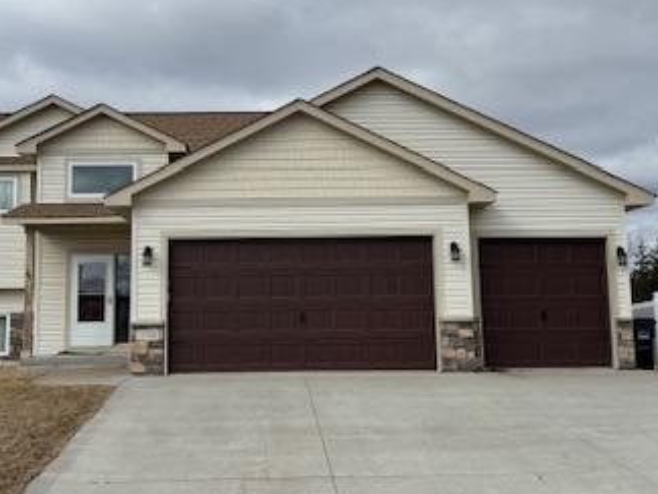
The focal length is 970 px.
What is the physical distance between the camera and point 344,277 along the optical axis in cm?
1581

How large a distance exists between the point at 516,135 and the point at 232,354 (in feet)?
21.6

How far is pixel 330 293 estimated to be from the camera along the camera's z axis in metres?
15.7

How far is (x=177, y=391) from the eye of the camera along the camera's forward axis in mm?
13434

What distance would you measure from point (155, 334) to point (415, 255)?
4376mm

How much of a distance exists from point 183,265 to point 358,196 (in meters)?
3.05

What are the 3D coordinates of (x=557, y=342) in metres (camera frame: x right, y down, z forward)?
(3.90, 1.62, 17.04)

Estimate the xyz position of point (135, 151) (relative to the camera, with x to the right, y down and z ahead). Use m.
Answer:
(-4.16, -2.05, 20.60)

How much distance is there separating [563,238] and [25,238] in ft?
36.7

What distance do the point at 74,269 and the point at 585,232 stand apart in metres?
10.3

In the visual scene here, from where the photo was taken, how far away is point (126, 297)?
20.4 metres

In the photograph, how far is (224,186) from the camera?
622 inches

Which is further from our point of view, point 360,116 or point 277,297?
point 360,116

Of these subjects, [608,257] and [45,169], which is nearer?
[608,257]

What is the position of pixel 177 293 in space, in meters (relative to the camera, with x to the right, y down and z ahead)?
(-2.43, 0.75, 15.54)

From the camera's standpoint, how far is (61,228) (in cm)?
1976

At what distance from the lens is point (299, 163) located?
16012mm

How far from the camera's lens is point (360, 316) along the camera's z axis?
15.7m

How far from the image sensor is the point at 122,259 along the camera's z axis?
20.4m

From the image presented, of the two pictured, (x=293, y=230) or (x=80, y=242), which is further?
(x=80, y=242)

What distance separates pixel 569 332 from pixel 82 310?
9.86 m
